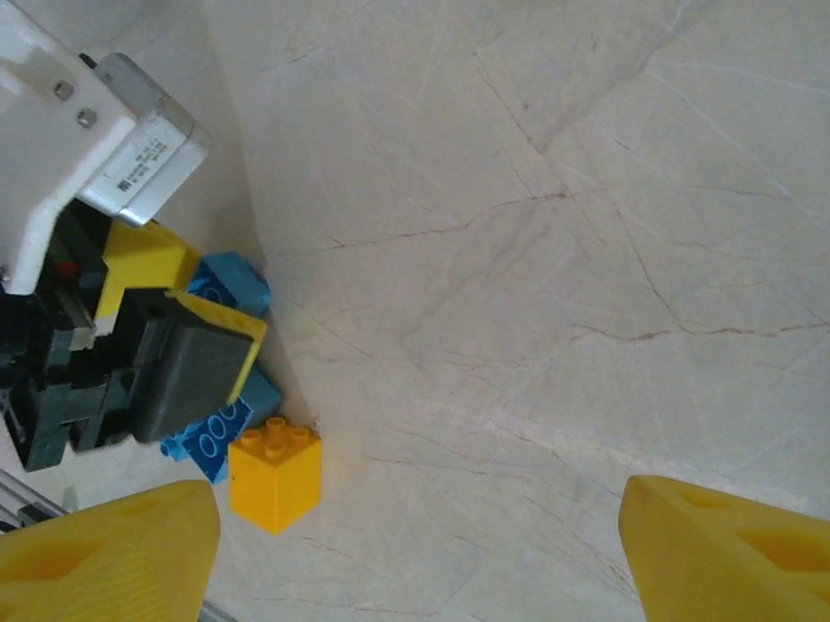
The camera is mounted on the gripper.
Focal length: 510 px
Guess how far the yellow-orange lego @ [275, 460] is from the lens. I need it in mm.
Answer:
Around 233 millimetres
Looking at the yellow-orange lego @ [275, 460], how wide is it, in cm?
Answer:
Around 4.3 centimetres
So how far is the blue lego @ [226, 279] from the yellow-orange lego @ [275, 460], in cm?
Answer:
Around 8.6 centimetres
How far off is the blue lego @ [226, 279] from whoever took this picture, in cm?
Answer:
Around 22.9 centimetres
